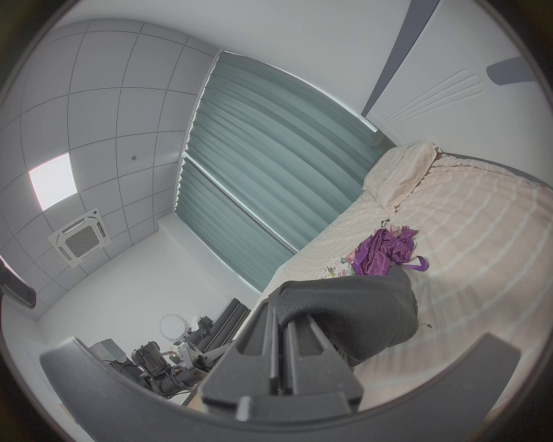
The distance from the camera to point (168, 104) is 1.41 m.
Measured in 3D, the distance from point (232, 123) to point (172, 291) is 3.18 m.
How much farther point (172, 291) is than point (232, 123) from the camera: 0.73 m.
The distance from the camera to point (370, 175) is 1.02 m.
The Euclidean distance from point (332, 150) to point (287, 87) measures 0.88 m.
